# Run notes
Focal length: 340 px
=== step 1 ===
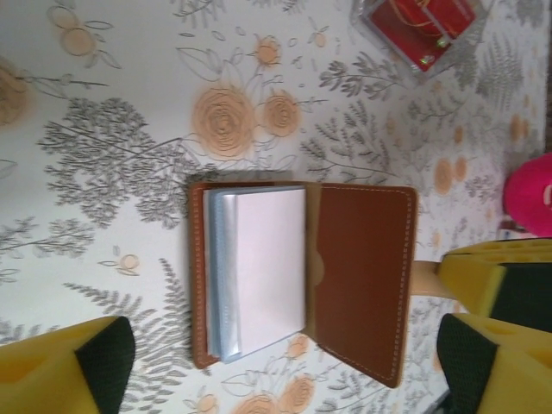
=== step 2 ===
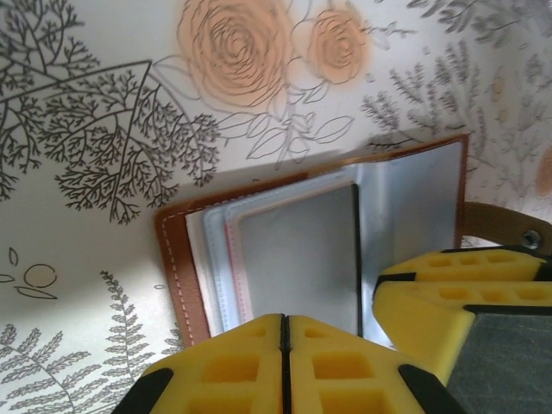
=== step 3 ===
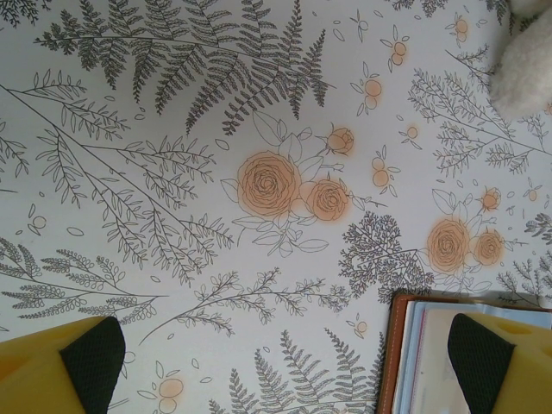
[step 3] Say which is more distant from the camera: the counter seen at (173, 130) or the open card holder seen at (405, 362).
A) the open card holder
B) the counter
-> A)
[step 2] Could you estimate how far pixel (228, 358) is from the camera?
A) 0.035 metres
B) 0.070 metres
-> B)
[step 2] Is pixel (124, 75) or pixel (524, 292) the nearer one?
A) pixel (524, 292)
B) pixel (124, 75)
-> B)
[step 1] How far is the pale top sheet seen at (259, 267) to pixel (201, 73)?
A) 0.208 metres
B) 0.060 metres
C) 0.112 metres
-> C)
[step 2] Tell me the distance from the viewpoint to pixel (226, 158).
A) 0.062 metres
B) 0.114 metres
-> B)
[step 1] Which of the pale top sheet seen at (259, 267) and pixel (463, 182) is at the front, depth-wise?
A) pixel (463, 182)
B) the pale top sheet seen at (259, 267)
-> B)
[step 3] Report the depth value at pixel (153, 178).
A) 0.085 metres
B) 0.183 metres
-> B)
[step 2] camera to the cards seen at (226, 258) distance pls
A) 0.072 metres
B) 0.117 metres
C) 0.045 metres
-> B)
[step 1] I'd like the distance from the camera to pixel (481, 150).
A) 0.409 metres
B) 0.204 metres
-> A)
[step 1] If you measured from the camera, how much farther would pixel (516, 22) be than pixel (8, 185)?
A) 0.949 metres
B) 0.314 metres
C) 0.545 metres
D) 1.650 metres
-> B)
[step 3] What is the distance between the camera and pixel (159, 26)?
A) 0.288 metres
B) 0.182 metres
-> B)
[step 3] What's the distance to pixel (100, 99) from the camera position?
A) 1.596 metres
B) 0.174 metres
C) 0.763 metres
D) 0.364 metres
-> B)
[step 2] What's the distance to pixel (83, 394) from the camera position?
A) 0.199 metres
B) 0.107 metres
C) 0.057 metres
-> B)
